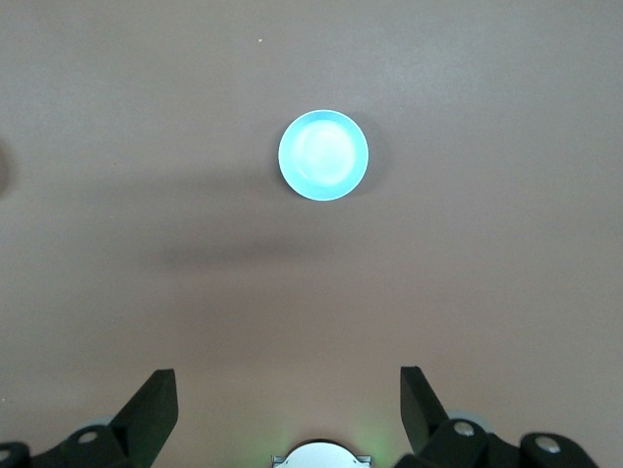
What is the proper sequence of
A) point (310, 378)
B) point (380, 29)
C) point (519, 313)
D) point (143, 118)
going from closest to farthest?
1. point (380, 29)
2. point (143, 118)
3. point (519, 313)
4. point (310, 378)

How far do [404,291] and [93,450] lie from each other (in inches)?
21.47

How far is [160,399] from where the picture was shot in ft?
0.441

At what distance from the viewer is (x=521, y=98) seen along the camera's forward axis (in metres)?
0.511

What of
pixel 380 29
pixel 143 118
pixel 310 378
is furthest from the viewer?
pixel 310 378

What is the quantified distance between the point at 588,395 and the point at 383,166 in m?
0.531

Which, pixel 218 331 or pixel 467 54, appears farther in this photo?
pixel 218 331

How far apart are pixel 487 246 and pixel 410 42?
31.3 centimetres

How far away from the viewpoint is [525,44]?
49.2 centimetres

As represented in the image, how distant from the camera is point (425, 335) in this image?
623mm

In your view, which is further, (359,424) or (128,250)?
(359,424)

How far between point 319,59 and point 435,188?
24.3cm

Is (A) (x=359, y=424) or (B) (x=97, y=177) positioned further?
(A) (x=359, y=424)

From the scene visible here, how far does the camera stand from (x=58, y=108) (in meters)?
0.551

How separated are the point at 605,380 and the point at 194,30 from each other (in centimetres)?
84.1

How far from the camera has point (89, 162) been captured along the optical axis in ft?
1.876

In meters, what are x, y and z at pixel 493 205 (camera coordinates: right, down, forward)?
(0.268, -0.041, 0.555)

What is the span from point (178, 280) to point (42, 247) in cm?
22.8

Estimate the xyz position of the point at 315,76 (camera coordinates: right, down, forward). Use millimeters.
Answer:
(6, -215, 519)

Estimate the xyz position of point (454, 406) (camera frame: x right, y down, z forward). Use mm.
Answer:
(251, 303, 660)

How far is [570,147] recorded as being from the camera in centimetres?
52.5

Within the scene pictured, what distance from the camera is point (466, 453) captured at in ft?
0.305

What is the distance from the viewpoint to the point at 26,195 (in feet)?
1.944
